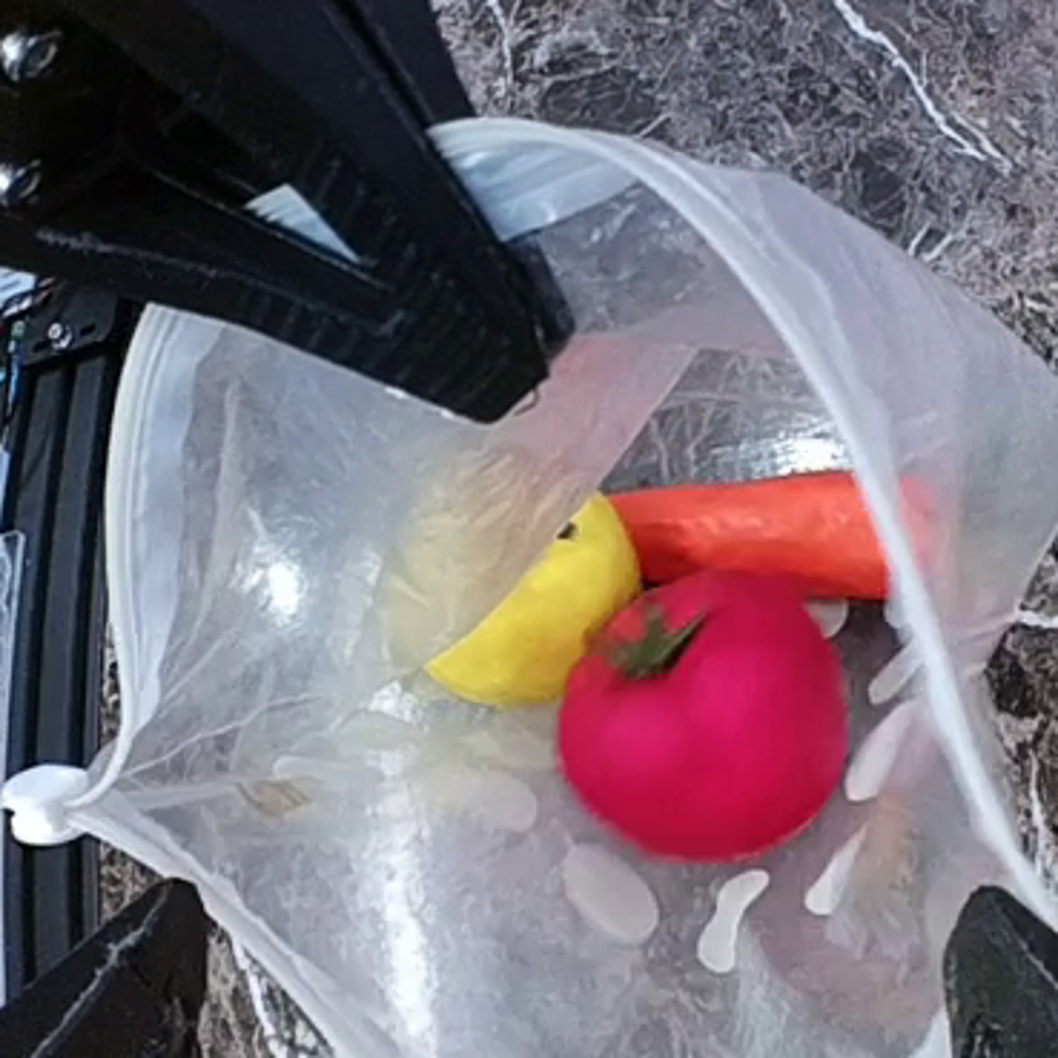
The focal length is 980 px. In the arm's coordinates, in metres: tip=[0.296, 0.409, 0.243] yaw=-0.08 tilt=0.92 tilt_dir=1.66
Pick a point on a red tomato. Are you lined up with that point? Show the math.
Red tomato: at (701, 721)
Going straight down, the gripper lands at: (737, 913)
Error right in the picture: about -0.001 m
Error up in the picture: about 0.050 m
Picture right, in the arm's axes = (cos(yaw), sin(yaw)) = (cos(-0.08), sin(-0.08)) = (0.997, -0.080)
Picture up, in the arm's axes = (-sin(yaw), cos(yaw)) = (0.080, 0.997)
Move = error right * picture right + error up * picture up = -0.001 * (0.997, -0.080) + 0.050 * (0.080, 0.997) = (0.003, 0.050) m
New position = tip + move = (0.296, 0.409) + (0.003, 0.050) = (0.299, 0.459) m
Length of the move = sqrt(0.003^2 + 0.050^2) = 0.050 m
Lined up (within 0.02 m)? 0.050 >= 0.02, so no
